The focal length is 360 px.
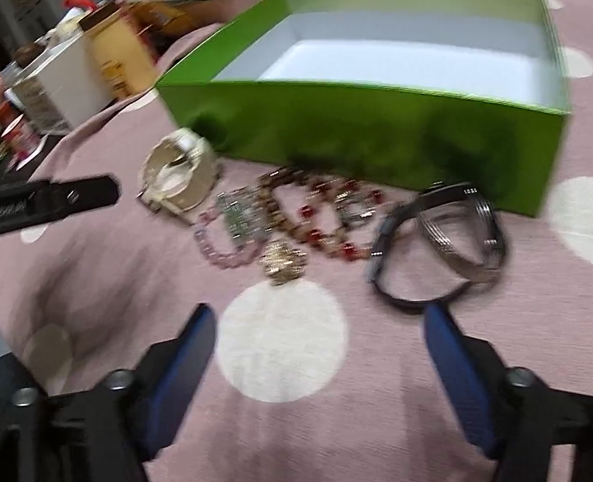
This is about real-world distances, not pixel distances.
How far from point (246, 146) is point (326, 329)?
14.4 cm

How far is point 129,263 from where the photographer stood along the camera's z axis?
0.794ft

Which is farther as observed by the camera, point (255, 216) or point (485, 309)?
point (255, 216)

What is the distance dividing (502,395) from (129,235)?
0.265 metres

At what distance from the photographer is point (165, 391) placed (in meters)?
0.078

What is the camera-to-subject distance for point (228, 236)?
0.229 meters

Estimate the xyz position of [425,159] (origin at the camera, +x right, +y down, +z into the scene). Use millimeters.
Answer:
(68, -43, 178)

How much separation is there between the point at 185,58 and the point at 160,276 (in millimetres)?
174

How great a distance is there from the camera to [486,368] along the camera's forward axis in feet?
0.248

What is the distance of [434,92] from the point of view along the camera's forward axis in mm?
142

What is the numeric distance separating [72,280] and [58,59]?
12.75 inches

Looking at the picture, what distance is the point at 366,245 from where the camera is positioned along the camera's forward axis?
7.53 inches

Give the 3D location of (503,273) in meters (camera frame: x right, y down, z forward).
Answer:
(0.105, 0.018, 0.160)

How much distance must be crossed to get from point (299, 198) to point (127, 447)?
18.9 centimetres

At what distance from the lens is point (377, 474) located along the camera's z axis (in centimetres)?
12.6

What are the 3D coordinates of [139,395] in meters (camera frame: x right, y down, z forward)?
(-0.038, 0.038, 0.075)

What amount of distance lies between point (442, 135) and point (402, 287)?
0.079 metres

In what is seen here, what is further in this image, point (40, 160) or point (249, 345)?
point (40, 160)

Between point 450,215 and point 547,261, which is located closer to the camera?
point 547,261

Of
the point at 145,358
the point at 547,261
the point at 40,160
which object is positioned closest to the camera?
the point at 145,358

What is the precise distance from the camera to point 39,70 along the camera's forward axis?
34.4cm

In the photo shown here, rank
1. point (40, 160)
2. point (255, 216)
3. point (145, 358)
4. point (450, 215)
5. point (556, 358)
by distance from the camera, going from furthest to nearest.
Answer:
point (40, 160)
point (255, 216)
point (450, 215)
point (556, 358)
point (145, 358)

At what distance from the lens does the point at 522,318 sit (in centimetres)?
14.4
